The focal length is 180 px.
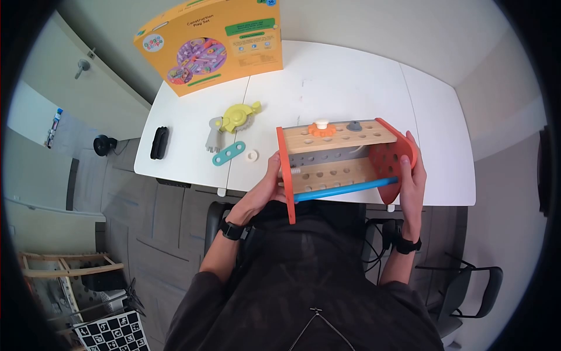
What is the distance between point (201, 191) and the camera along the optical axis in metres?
1.243

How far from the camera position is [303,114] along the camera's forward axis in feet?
1.686

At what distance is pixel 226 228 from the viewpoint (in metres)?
0.352

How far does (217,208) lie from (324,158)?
30.9 centimetres

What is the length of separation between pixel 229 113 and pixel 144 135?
377 millimetres

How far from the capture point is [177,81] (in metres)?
0.475

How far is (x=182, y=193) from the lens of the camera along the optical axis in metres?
1.237

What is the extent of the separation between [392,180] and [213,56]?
1.870 ft

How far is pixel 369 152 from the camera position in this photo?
0.430 m

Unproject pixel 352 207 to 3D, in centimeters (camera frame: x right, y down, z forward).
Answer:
(25.5, 12.2, 57.0)

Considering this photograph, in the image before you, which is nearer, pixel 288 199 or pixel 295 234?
pixel 288 199

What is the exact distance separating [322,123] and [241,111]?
256 millimetres

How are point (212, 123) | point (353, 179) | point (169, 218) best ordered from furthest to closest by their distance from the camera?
point (169, 218) > point (212, 123) > point (353, 179)

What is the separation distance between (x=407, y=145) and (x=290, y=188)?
9.13 inches

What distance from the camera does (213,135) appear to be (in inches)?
18.80

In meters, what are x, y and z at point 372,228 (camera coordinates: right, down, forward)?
(0.357, 0.213, 0.586)

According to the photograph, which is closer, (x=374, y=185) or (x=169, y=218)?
(x=374, y=185)

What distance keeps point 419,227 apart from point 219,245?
1.406 feet

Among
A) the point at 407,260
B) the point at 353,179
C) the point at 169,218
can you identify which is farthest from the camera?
the point at 169,218

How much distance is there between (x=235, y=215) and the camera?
0.352 m

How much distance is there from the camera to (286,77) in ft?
1.781

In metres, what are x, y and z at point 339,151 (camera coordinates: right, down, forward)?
(0.156, -0.051, 0.431)

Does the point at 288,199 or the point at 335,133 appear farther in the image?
the point at 335,133
